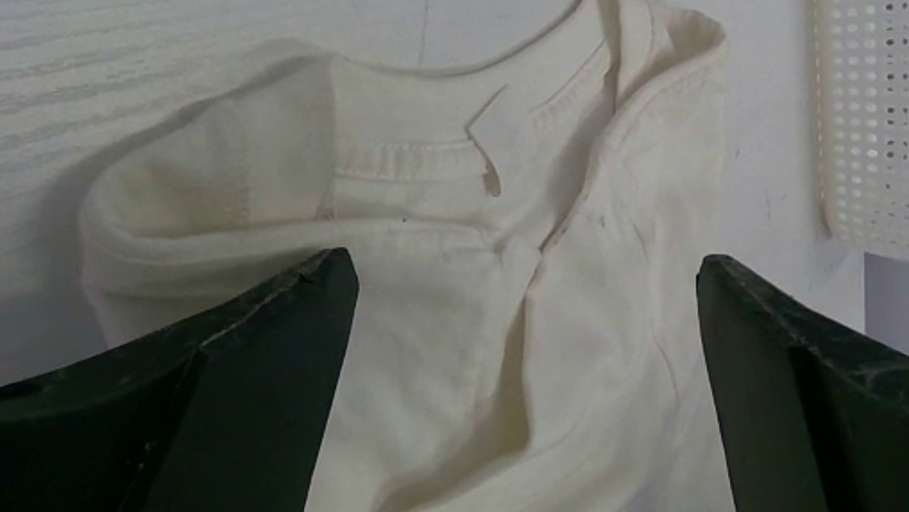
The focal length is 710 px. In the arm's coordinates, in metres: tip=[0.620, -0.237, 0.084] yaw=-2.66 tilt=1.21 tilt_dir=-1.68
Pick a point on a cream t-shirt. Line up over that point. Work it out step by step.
Cream t-shirt: pixel (523, 459)
Where the gripper would land: (388, 257)
Gap right in the picture ≈ 0.056 m
Gap up in the picture ≈ -0.066 m
Picture right, in the arm's axes = (cos(yaw), sin(yaw)) = (cos(-2.66), sin(-2.66)) = (-0.886, -0.463)
Picture up, in the arm's axes = (-sin(yaw), cos(yaw)) = (0.463, -0.886)
Move = gap right × picture right + gap up × picture up = 0.056 × (-0.886, -0.463) + (-0.066) × (0.463, -0.886) = (-0.080, 0.033) m
Goal = tip + move = (0.620, -0.237) + (-0.080, 0.033) = (0.540, -0.204) m
Distance to move = √((-0.080)² + 0.033²) = 0.087 m
Already lined up (within 0.02 m)? 0.087 ≥ 0.02, so no
